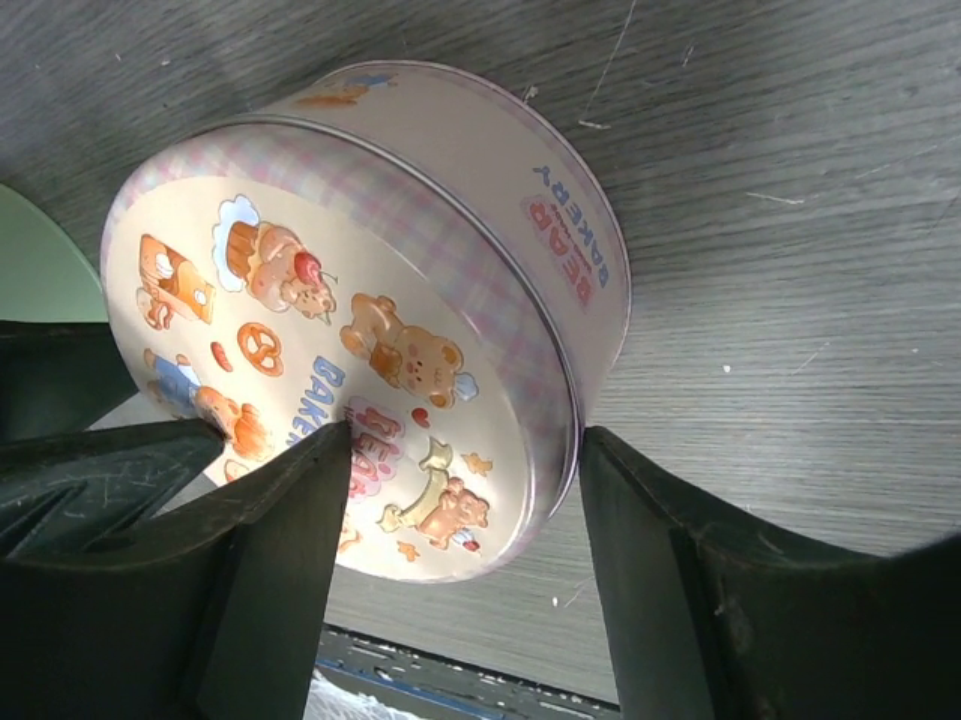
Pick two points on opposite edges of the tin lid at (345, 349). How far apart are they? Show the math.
Physical size ~ 12.5 cm
Edges: (117, 199), (559, 491)
Size in pixels = sqrt((559 - 117)**2 + (491 - 199)**2) = 530 px
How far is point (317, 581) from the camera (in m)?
0.115
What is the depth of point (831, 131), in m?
0.128
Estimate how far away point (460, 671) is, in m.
0.405
